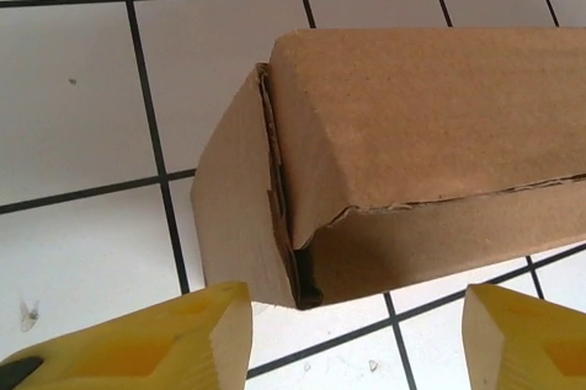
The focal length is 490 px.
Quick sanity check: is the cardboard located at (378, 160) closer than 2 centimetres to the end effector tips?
no

